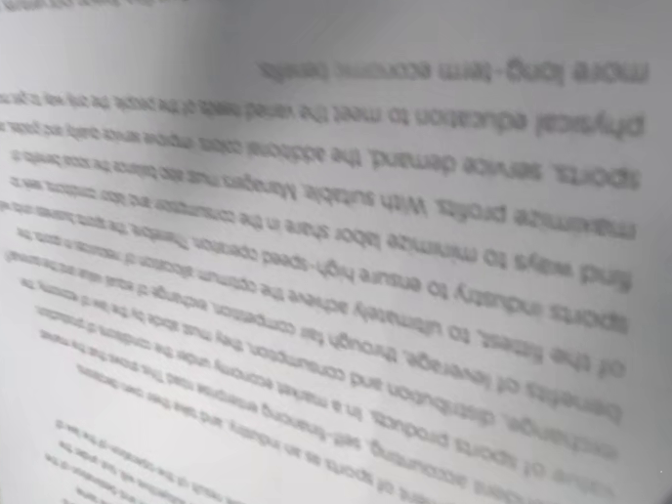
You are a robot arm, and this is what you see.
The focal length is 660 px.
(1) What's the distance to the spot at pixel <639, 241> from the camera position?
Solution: 3.5 in
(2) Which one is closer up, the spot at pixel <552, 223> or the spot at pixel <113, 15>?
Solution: the spot at pixel <552, 223>
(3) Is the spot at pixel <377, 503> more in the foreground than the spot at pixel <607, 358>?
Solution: no
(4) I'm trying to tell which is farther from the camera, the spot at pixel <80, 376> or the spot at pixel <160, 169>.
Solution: the spot at pixel <80, 376>
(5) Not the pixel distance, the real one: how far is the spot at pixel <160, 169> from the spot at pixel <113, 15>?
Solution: 1.2 in
